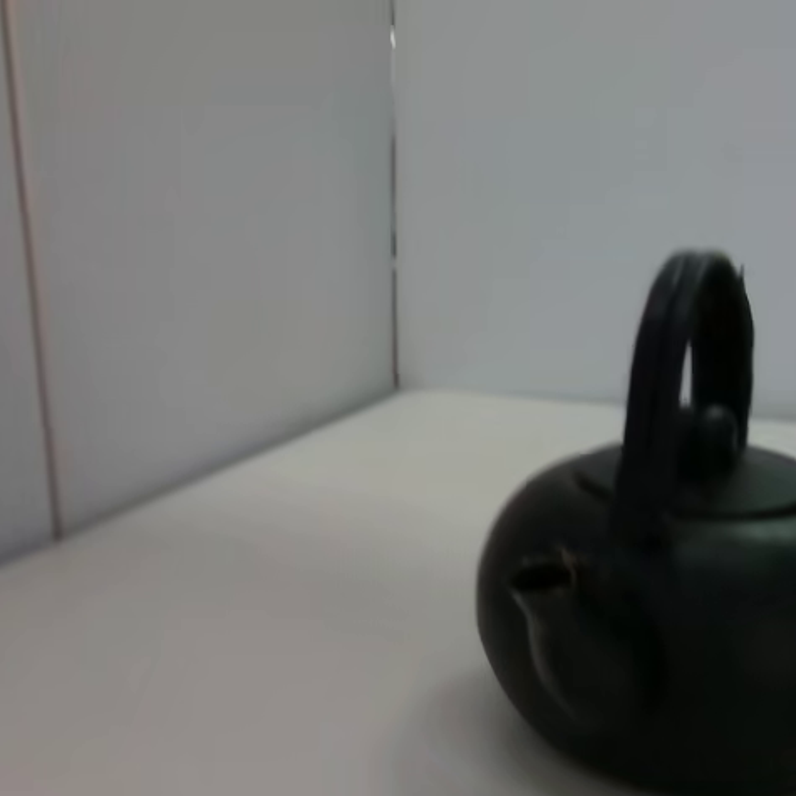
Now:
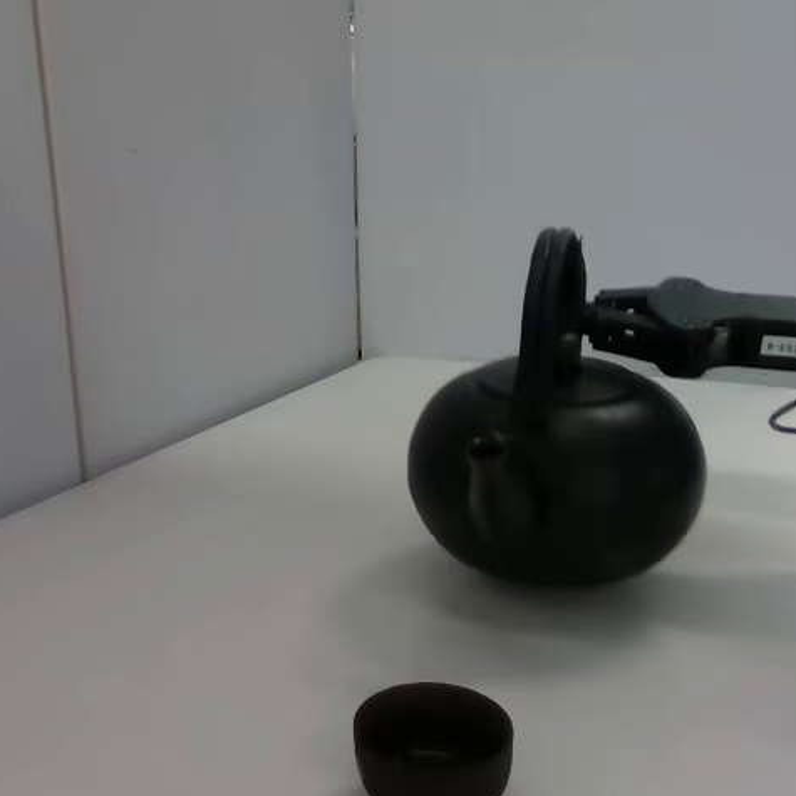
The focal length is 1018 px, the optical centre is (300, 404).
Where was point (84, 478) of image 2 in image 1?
[57, 533]
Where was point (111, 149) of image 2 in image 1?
[98, 127]
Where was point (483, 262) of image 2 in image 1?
[545, 281]
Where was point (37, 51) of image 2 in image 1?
out of view
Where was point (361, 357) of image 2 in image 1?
[398, 387]
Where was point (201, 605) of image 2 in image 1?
[184, 733]
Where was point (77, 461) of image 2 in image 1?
[48, 509]
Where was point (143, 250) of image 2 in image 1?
[137, 253]
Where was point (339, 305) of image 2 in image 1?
[373, 329]
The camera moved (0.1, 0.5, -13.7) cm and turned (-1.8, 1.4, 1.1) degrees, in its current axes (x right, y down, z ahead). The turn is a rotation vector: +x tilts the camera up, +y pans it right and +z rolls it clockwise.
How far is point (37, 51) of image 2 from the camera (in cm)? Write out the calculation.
In image 1: out of view, so can't triangulate
Depth by eye ≈ 60.5 cm
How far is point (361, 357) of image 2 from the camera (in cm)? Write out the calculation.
In image 1: (398, 387)
Lens distortion: small
Corrected for the turn = (398, 387) rotated by (1.8, -1.4, -1.1) degrees = (372, 353)
Shift in x = 372 − 361 = 11 px
Pixels from centre = 372 − 300 = 72 px
Depth = (focal length × move right − pixels from centre × move ahead) ÷ shift = (1018 × 0.1 − 72 × (-13.7)) ÷ 11 = (101.8 − (-986.4)) ÷ 11 = 1088.2 ÷ 11 = 98.9 cm
